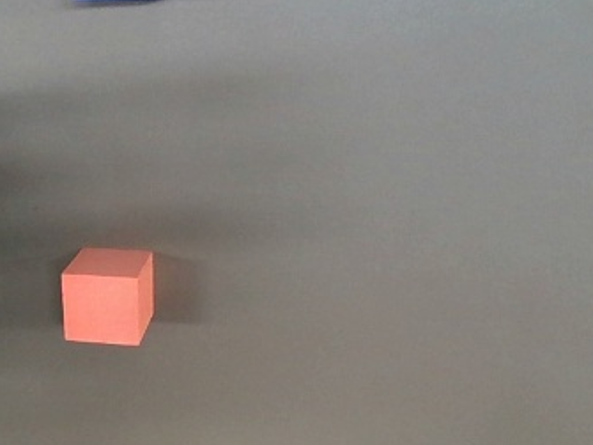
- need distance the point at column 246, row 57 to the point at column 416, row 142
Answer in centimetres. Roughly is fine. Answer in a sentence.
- The distance of the point at column 246, row 57 from the point at column 416, row 142 is about 15 centimetres.
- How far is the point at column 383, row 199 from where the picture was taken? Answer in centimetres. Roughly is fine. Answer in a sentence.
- From where the picture was taken, the point at column 383, row 199 is about 58 centimetres away.
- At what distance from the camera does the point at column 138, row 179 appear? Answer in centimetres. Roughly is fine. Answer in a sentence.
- The point at column 138, row 179 is at a depth of 57 centimetres.
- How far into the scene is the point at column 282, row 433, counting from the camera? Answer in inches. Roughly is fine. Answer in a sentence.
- The z-distance from the camera to the point at column 282, row 433 is 26 inches.
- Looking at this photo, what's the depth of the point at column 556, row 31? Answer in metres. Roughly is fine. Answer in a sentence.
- The distance from the camera to the point at column 556, row 31 is 0.53 metres.
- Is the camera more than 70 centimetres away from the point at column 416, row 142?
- No.
